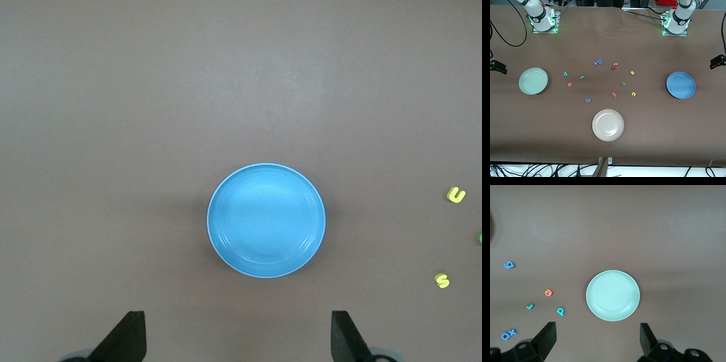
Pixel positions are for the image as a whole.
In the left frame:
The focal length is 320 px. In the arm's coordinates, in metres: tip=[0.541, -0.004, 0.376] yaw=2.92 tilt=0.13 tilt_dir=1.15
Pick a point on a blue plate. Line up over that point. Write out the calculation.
Blue plate: pixel (267, 220)
Going straight down, the gripper lands at: (258, 187)
Offset right in the picture ≈ 0.014 m
Offset up in the picture ≈ -0.057 m
Picture right, in the arm's axes = (cos(yaw), sin(yaw)) = (cos(2.92), sin(2.92)) = (-0.976, 0.220)
Picture up, in the arm's axes = (-sin(yaw), cos(yaw)) = (-0.220, -0.976)
Move = offset right × picture right + offset up × picture up = 0.014 × (-0.976, 0.220) + (-0.057) × (-0.220, -0.976) = (-0.001, 0.059) m
Goal = tip + move = (0.541, -0.004) + (-0.001, 0.059) = (0.540, 0.055) m
Distance to move = √((-0.001)² + 0.059²) = 0.059 m
Lined up already (within 0.02 m)? 0.059 ≥ 0.02, so no
